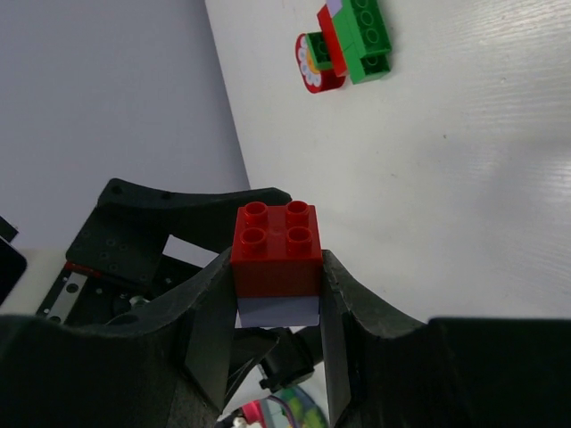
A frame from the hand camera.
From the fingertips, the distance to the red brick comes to 22 mm.
